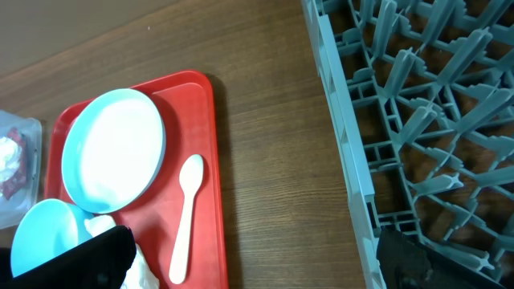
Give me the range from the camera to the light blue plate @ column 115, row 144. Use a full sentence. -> The light blue plate @ column 115, row 144 sits about 15.5 in away.
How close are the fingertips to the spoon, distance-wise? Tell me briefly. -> 10.0 in.
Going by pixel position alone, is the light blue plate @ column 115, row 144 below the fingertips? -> No.
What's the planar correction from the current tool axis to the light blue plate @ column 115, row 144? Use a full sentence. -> It's 8.4 in to the left and 3.7 in down in the gripper's frame.
